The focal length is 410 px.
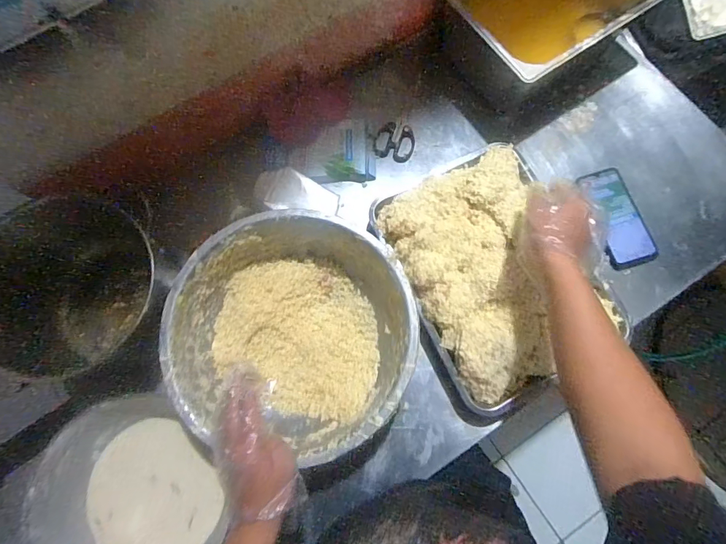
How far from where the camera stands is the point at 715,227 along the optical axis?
27.05 inches

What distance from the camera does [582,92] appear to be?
2.498ft

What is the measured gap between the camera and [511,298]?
1.974 ft

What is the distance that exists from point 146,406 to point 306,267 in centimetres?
32.4

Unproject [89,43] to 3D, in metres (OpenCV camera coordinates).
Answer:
(-0.323, -0.270, 0.485)

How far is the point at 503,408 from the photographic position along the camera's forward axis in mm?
599

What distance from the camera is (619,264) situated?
67.9cm

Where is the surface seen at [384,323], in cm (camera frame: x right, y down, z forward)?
(3.4, 8.1, 64.6)

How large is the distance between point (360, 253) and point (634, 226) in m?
0.458

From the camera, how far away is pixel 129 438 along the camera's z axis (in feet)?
2.011

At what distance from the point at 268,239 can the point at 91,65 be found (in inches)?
11.99

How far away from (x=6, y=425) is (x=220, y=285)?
30.3 cm

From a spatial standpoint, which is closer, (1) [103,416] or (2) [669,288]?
(1) [103,416]

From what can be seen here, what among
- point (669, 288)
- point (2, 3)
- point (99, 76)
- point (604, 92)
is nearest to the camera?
point (2, 3)

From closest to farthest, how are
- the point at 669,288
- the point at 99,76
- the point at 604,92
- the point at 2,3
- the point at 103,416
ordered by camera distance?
the point at 2,3, the point at 99,76, the point at 103,416, the point at 669,288, the point at 604,92

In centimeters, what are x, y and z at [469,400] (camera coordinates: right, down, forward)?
(15.7, 19.0, 60.8)

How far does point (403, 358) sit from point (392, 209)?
9.42 inches

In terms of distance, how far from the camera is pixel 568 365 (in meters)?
0.441

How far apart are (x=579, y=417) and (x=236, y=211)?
60.9 centimetres

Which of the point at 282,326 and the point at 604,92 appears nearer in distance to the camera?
the point at 282,326

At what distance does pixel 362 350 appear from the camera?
0.651 metres

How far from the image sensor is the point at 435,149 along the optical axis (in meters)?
0.751

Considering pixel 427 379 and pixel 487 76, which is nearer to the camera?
pixel 427 379
